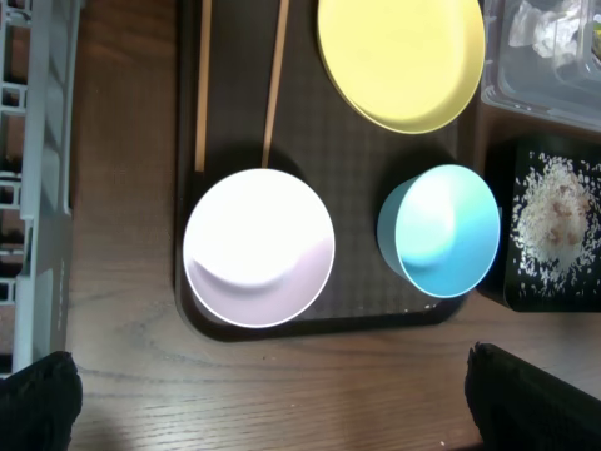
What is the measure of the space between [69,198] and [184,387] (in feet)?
0.59

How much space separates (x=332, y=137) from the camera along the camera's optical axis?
376mm

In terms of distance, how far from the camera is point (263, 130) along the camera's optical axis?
348 millimetres

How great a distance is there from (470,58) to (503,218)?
0.17m

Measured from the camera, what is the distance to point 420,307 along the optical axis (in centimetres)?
42.7

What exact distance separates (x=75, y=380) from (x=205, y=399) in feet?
0.91

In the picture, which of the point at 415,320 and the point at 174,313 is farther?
the point at 415,320

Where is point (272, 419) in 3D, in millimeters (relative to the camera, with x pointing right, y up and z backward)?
(-26, -176, -369)

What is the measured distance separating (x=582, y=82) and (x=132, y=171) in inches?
15.98

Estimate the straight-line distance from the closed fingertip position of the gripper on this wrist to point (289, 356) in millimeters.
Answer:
291

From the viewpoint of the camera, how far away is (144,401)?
0.32 meters

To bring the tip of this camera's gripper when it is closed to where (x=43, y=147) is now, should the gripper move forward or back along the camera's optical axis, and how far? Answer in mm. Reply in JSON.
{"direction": "forward", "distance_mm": 106}

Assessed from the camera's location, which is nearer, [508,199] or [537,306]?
[508,199]

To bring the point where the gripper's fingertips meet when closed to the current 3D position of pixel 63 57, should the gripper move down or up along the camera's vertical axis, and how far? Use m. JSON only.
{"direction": "up", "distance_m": 0.135}

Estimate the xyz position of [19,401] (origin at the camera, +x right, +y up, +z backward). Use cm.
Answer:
(-5.1, -3.2, -6.9)

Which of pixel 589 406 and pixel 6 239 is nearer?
pixel 589 406

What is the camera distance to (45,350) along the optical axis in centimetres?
23.0

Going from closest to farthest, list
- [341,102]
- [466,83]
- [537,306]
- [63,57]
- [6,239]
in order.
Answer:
[63,57], [6,239], [341,102], [466,83], [537,306]

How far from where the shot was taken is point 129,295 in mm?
312

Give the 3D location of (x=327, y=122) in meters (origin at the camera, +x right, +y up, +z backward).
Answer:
(0.023, 0.094, -0.373)

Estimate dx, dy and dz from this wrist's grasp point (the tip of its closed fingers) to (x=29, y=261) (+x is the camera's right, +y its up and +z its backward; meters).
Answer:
(-0.133, 0.015, -0.105)

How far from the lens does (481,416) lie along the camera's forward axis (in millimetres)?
94

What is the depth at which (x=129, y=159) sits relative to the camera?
30.7 centimetres

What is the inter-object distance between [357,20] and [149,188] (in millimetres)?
244

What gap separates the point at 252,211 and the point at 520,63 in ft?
1.07

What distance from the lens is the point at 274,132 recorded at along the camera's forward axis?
1.158 feet

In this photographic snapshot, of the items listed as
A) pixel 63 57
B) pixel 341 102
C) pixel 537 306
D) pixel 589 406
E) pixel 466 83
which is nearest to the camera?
pixel 589 406
